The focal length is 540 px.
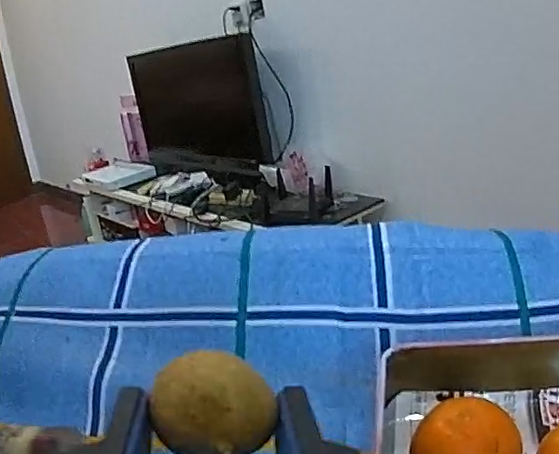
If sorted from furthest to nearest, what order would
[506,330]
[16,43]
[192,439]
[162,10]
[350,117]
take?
1. [16,43]
2. [162,10]
3. [350,117]
4. [506,330]
5. [192,439]

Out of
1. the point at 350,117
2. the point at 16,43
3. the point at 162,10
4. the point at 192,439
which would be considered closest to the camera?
the point at 192,439

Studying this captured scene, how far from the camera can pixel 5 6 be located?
3.684 metres

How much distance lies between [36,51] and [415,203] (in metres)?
3.100

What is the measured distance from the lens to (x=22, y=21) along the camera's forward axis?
3488 millimetres

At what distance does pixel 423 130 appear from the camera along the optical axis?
141.7cm

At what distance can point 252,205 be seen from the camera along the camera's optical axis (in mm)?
1621

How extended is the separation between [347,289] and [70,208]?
3.771 meters

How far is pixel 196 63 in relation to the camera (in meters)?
1.841

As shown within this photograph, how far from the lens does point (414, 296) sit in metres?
0.280

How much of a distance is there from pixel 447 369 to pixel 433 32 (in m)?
1.241

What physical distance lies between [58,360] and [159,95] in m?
1.933

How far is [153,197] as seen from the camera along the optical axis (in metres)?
1.941

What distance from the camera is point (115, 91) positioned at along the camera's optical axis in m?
2.699

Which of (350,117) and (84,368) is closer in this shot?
(84,368)

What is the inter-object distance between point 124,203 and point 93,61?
3.482 feet

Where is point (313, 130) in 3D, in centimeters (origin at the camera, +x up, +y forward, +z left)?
(31.7, 173.0, -11.3)

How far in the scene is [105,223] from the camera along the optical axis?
8.113ft

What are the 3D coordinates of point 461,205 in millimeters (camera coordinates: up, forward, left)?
(63, 1403, -497)

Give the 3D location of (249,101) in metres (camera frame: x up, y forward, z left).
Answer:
(0.411, 1.715, 0.092)

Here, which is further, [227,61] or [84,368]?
[227,61]

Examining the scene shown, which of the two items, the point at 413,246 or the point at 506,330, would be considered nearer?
the point at 506,330

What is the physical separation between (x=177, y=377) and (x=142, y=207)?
2.005 metres
